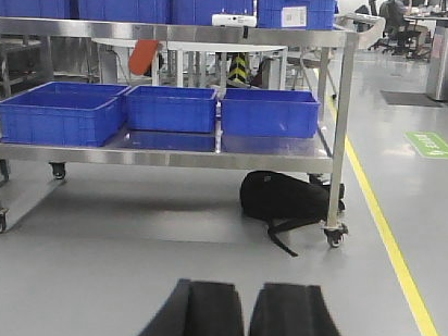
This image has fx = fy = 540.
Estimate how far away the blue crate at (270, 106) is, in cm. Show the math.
Actual size ≈ 20.6 cm
Endpoints: (269, 136), (271, 91)
Size in pixels = √((271 - 269)² + (136 - 91)²) = 45 px
Distance = focal length · actual size / size in pixels = 540 · 20.6 / 45 = 247.2 cm
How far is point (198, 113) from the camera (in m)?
2.260
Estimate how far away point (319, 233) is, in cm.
245.8
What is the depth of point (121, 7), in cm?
195.6
